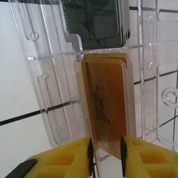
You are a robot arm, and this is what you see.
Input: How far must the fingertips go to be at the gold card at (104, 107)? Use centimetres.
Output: 2.9
